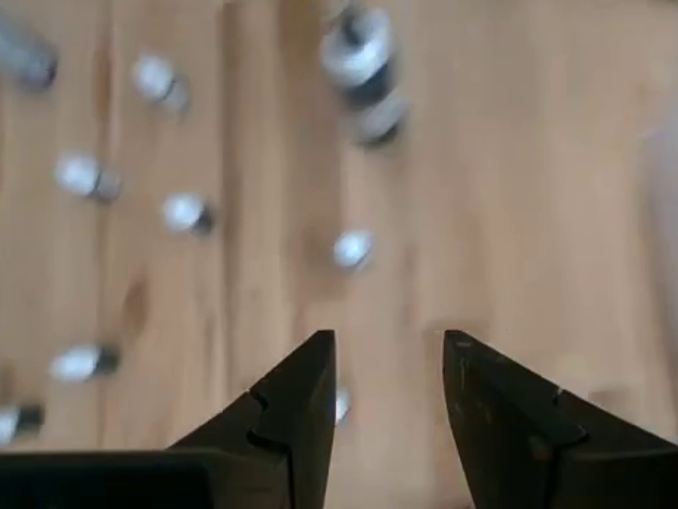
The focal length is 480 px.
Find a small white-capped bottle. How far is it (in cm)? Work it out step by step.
Pixel: (83, 177)
Edges: (58, 167), (118, 187)
Size in the image = sqrt((118 - 58)**2 + (187 - 167)**2) = 63 px
Actual size ~ 4.2 cm
Distance = focal length * actual size / size in the image = 480 * 4.2 / 63 = 32.0 cm
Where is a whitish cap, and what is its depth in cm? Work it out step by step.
Pixel: (184, 205)
Edges: (164, 212), (204, 212)
Size in the image = 204 - 164 = 40 px
Actual size ~ 2.5 cm
Distance = focal length * actual size / size in the image = 480 * 2.5 / 40 = 30.0 cm
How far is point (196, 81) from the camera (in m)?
0.35
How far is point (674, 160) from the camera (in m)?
0.28
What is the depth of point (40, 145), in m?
0.37
